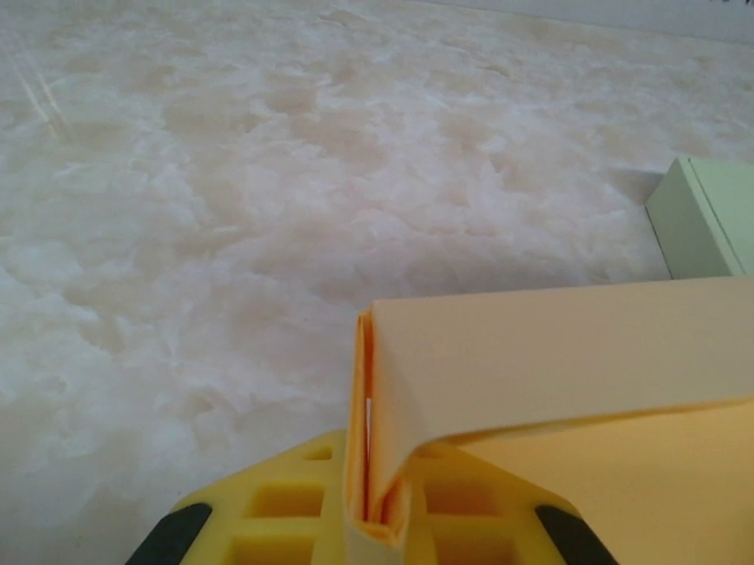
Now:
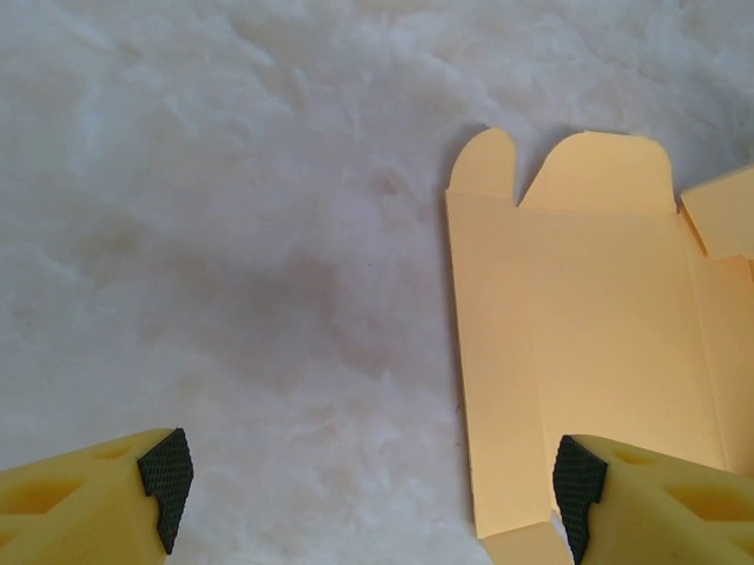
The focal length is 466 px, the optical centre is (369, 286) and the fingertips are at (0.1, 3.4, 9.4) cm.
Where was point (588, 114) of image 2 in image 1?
[416, 283]
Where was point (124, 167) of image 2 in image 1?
out of view
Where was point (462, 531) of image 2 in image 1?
out of view
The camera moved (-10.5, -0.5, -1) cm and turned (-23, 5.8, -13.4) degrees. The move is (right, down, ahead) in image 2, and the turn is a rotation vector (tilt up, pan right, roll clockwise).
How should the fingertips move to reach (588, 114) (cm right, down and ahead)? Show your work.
In image 1: (416, 283)
Lens distortion: small
Without the rotation = (416, 283) rotated by (23, -5.8, 13.4) degrees = (393, 94)
Disparity in x = 393 - 588 = -195 px
Pixels from centre = 393 - 369 = 24 px
Depth = (focal length * move right - pixels from centre * move ahead) / disparity = (466 * (-10.5) - 24 * (-1)) / (-195) = (-4893 - (-24)) / (-195) = -4869 / (-195) = 25.0 cm
Right of the camera ≈ 11.9 cm
Down from the camera ≈ -9.3 cm
Offset = (right, down, depth) - fingertips = (11.9, -9.3, 25.0) - (0.1, 3.4, 9.4) = (11.8, -12.7, 15.6) cm
Between the fingers? no
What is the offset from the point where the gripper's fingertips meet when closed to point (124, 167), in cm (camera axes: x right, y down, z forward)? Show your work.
In image 1: out of view, so can't triangulate
Estimated depth ≈ 18.3 cm
Right of the camera = (x - centre x) * depth / focal length = (124 - 369) * 18.3 / 466 = -9.6 cm
Down from the camera = (y - centre y) * depth / focal length = (167 - 286) * 18.3 / 466 = -4.7 cm
Offset = (right, down, depth) - fingertips = (-9.6, -4.7, 18.3) - (0.1, 3.4, 9.4) = (-9.7, -8.1, 8.9) cm
Between the fingers? no
